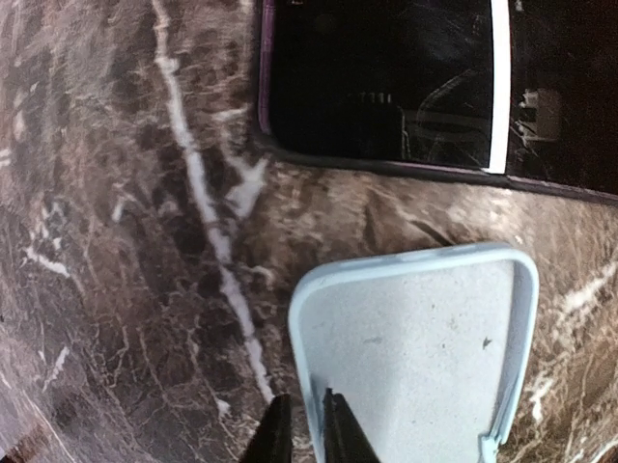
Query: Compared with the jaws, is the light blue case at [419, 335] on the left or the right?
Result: Right!
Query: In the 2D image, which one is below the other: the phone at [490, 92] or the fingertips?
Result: The fingertips appear below the phone at [490, 92] in the 2D image.
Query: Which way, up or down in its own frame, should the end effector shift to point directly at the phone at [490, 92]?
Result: Move up.
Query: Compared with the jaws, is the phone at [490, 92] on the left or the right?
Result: Right!
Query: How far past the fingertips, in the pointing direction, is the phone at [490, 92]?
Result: Looks like 15 mm.
